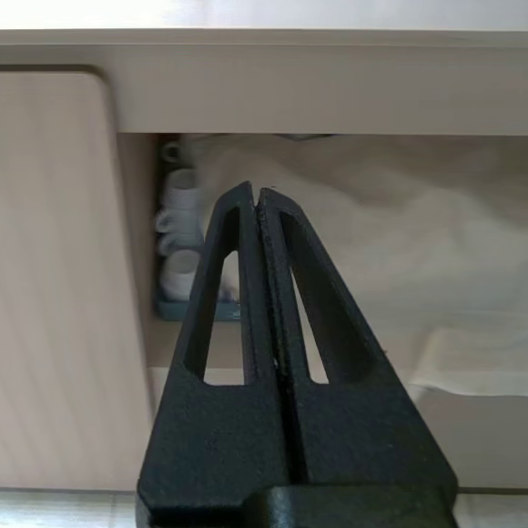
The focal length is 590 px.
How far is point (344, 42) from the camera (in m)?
0.49
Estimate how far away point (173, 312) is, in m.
0.86
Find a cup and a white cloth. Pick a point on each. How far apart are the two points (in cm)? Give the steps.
Cup: pixel (177, 275), depth ≈ 84.3 cm
White cloth: pixel (525, 248), depth ≈ 76.2 cm
Difference in the image plane ≈ 45.3 cm
Depth difference = 84.3 - 76.2 = 8.1 cm
Distance = √(difference in the image plane² + depth difference²) = √(45.3² + 8.1²) = 46.0 cm
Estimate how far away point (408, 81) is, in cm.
51.2
